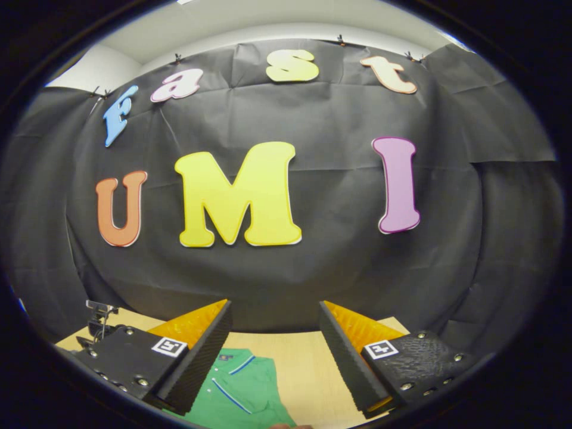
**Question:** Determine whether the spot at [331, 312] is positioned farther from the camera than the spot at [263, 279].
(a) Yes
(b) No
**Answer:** (b)

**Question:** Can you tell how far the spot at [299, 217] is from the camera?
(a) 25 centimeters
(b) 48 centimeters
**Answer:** (b)

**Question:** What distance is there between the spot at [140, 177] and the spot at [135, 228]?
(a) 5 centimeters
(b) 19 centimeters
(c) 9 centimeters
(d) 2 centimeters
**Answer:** (b)

